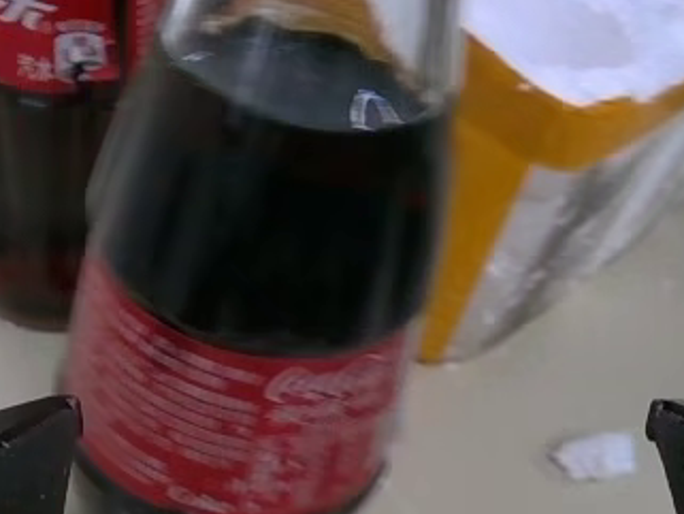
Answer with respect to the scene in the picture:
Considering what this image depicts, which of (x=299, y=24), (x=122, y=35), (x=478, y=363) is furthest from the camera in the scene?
(x=478, y=363)

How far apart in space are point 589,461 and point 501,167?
9.2 cm

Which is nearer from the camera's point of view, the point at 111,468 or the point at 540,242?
the point at 111,468

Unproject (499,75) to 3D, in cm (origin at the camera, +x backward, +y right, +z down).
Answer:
(-20.0, 3.6, -4.1)

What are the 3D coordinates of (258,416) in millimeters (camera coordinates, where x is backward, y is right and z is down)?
(-113, -11, 22)

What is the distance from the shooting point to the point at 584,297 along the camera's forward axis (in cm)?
30.4

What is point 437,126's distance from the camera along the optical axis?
0.370ft

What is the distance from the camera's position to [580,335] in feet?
0.939

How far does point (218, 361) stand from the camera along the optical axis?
0.109 m

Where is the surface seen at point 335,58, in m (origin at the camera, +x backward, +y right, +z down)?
(-0.100, -0.001, -0.022)

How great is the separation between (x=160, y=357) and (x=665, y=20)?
0.642 ft

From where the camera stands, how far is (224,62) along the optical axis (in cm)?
9.9

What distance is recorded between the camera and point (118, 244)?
0.112 metres

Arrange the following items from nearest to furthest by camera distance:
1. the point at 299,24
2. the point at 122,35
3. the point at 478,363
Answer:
the point at 299,24 → the point at 122,35 → the point at 478,363

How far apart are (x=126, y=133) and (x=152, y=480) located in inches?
1.96

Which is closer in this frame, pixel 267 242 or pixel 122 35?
pixel 267 242

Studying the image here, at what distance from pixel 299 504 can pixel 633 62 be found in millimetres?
151

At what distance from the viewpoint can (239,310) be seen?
107 millimetres

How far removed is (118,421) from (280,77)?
0.180 feet

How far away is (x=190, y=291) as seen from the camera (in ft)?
0.351

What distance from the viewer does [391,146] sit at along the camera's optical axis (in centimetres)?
10.5

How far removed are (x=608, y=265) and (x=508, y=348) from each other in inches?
2.84

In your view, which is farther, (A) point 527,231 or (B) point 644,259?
(B) point 644,259
